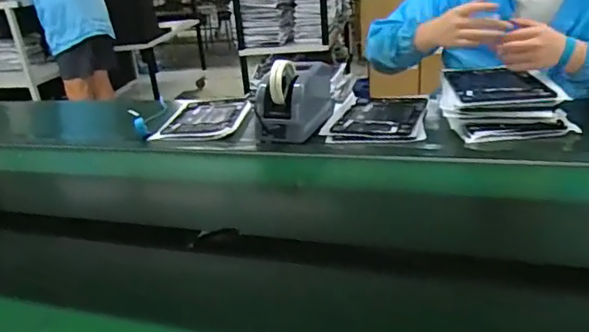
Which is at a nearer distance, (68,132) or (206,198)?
(206,198)

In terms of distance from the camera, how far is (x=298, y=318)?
84.2 centimetres

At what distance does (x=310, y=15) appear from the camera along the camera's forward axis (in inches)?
105.81

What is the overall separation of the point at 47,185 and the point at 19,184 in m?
0.124

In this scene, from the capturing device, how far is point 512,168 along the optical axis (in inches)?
42.43

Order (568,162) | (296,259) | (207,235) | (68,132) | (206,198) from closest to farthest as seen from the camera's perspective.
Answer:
(207,235), (296,259), (568,162), (206,198), (68,132)

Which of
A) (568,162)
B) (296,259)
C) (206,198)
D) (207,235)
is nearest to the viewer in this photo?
(207,235)

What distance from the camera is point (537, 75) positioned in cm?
115.2

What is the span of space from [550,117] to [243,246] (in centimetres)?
63.1

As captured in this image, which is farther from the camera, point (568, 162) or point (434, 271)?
point (568, 162)

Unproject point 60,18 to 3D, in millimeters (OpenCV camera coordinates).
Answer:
(-1113, -701, 2341)

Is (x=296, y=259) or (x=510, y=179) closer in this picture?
(x=296, y=259)

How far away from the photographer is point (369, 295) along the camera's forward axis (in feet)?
2.862

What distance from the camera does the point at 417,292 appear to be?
2.900 feet

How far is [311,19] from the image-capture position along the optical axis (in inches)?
106.09

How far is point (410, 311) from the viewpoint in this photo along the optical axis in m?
0.881

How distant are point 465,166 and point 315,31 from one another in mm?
1776

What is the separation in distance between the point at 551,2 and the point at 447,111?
1.183 feet

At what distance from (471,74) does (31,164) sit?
1.286 metres

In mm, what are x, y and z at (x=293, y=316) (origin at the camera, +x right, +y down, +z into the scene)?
(-3, 250, 840)

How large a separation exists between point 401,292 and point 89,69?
2.152 m

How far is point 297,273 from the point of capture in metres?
0.829

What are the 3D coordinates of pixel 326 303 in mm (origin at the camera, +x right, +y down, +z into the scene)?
(51, 232, 855)
